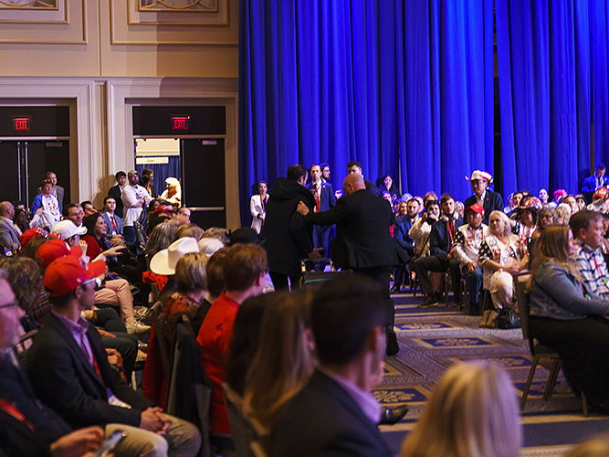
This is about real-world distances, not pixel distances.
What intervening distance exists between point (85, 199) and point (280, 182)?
8218mm

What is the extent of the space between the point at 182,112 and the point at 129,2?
7.74 feet

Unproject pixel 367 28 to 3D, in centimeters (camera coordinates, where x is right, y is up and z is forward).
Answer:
(130, 411, 1422)

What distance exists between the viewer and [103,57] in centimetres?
1375

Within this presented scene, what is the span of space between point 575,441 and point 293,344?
2373 millimetres

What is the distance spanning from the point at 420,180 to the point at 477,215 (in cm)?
631

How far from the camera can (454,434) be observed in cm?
121

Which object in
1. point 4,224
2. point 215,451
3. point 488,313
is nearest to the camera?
point 215,451

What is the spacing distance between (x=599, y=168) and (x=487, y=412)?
14.5 m

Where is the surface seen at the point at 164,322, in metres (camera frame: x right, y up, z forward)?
(-0.68, -0.45, 3.37)

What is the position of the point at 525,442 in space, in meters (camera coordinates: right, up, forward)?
(1.18, -1.14, 3.67)

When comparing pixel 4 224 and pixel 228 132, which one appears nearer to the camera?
pixel 4 224

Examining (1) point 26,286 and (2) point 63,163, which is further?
(2) point 63,163

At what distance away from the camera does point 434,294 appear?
9104mm

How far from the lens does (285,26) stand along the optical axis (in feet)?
45.0

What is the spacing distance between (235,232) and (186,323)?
3.16 metres

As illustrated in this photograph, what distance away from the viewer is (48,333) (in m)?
2.64

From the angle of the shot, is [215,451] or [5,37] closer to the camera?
[215,451]

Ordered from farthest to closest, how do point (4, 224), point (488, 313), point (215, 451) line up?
1. point (4, 224)
2. point (488, 313)
3. point (215, 451)

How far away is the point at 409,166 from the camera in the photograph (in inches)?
563

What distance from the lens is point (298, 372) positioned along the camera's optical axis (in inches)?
79.0

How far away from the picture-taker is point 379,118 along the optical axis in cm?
1431

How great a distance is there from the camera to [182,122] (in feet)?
46.4
